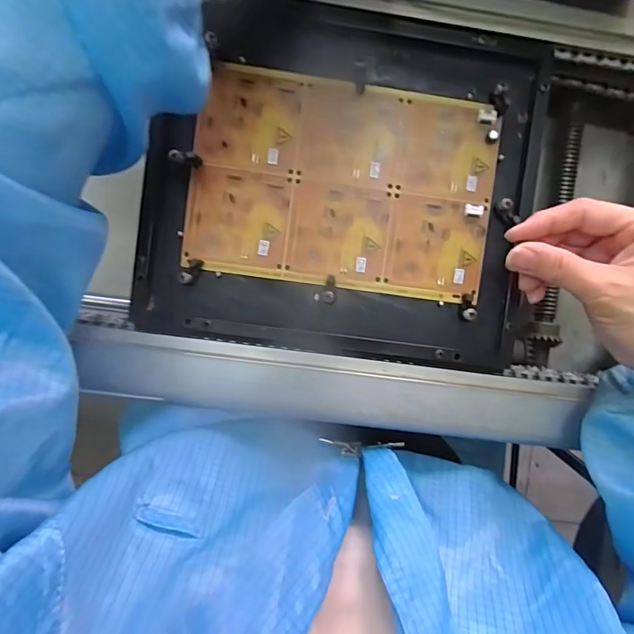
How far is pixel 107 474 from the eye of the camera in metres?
0.235

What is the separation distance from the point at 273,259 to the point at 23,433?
6.87 inches

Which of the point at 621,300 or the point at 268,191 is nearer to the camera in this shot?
the point at 621,300

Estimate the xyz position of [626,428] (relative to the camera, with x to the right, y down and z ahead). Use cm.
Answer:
(18.9, 6.8, 24.9)

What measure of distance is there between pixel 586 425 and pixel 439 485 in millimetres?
108

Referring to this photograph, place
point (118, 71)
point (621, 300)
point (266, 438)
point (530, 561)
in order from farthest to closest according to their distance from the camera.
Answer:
point (266, 438) > point (530, 561) > point (621, 300) > point (118, 71)

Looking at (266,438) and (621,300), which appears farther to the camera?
(266,438)

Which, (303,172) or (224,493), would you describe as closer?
(224,493)

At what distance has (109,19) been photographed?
0.185 m

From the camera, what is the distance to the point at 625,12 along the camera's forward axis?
291mm

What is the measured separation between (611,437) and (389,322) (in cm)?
16.3

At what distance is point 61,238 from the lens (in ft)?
0.786

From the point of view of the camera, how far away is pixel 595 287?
232 millimetres

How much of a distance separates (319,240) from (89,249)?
141 mm

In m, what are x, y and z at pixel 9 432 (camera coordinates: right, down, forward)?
(-0.128, 0.049, 0.194)

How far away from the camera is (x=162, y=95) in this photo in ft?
0.719

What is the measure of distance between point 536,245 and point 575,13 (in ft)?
0.619

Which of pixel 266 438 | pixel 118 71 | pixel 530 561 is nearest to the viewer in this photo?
pixel 118 71

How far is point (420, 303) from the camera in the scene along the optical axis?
313 millimetres

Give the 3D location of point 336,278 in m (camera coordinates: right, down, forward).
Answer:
(0.015, -0.027, 0.312)

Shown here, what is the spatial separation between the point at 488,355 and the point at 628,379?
3.80 inches

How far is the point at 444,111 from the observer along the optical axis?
305mm

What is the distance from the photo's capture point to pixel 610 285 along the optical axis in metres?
0.229
